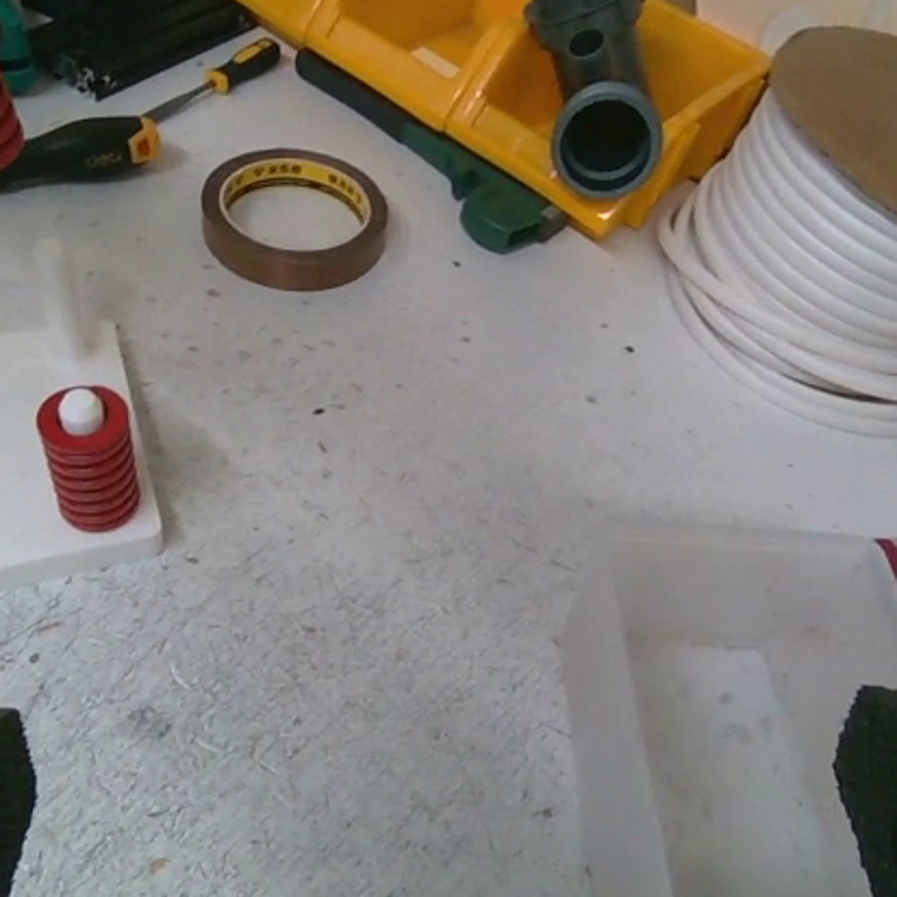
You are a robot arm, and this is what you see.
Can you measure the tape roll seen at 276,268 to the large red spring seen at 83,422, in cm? 16.9
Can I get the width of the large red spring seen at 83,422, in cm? 2.8
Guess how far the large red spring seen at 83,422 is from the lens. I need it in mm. 280
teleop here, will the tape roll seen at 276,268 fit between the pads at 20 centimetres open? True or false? true
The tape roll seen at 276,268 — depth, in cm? 42.3
